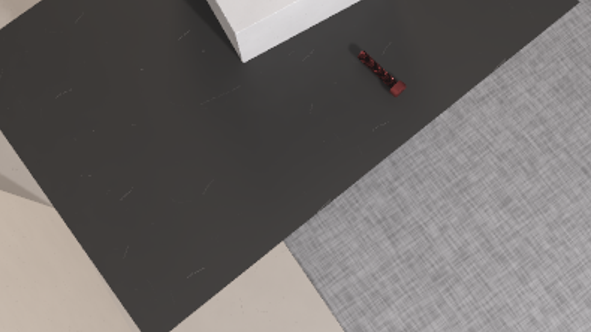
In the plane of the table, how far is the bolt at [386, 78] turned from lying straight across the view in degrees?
About 46 degrees.
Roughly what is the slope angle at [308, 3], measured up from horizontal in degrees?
About 89 degrees.
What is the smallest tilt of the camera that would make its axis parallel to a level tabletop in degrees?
About 79 degrees.
